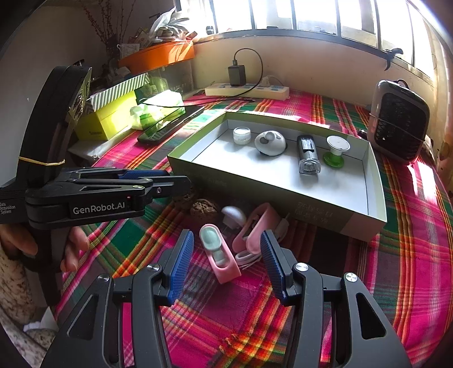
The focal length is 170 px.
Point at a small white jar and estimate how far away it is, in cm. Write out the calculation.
Pixel: (241, 136)
Endpoints: (232, 136), (251, 136)
Size in pixels = 251 − 232 = 19 px
Actual size ≈ 2.8 cm
Depth = focal length × actual size / size in pixels = 170 × 2.8 / 19 = 25.1 cm
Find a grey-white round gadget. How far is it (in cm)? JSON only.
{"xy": [269, 143], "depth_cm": 22.5}
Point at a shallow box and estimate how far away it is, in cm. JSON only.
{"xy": [365, 226], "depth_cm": 11.5}
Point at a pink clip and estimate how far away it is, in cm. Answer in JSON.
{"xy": [219, 260], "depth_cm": 12.5}
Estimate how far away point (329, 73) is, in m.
0.373
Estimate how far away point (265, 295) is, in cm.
11.6
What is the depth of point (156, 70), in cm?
43.8
